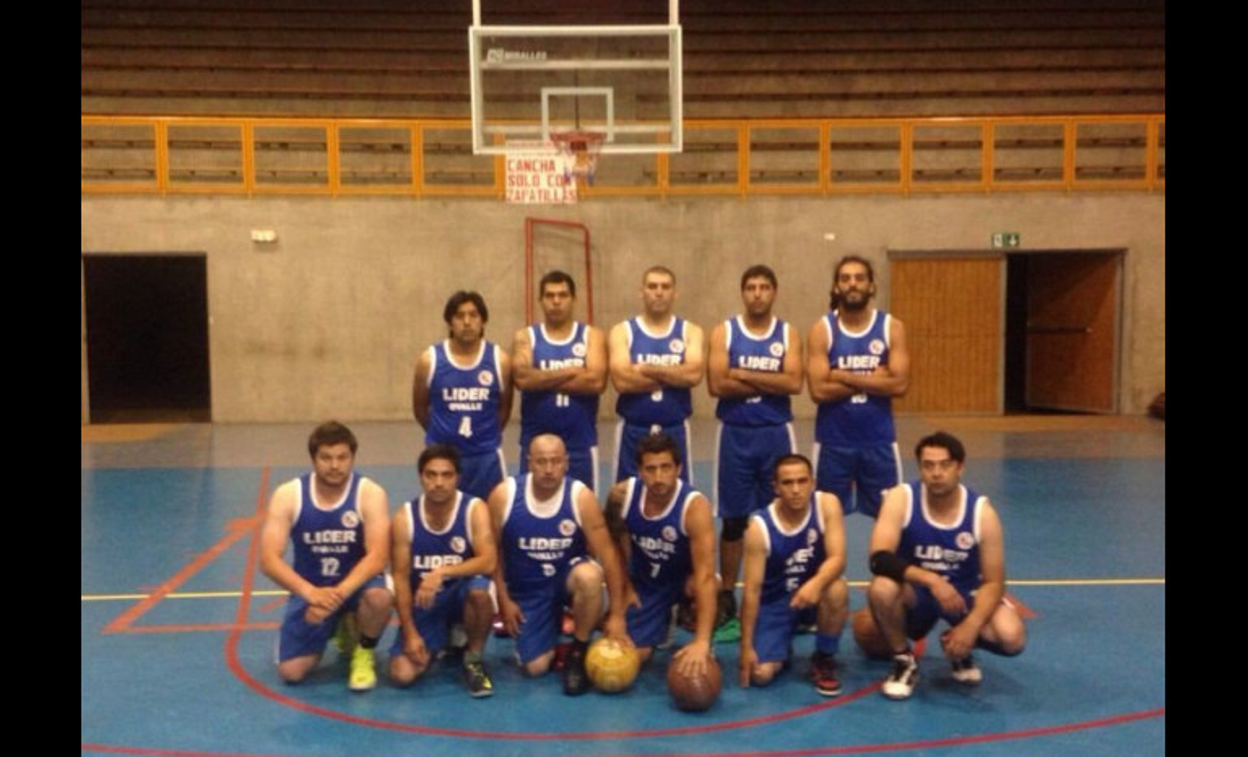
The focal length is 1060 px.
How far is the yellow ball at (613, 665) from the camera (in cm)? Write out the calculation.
Opposite edges: (584, 664), (641, 664)
Physical size ≈ 25.4 cm
Size in pixels = 641 − 584 = 57 px
Distance from the camera = focal length × physical size ÷ size in pixels = 1060 × 25.4 ÷ 57 = 472.4 cm
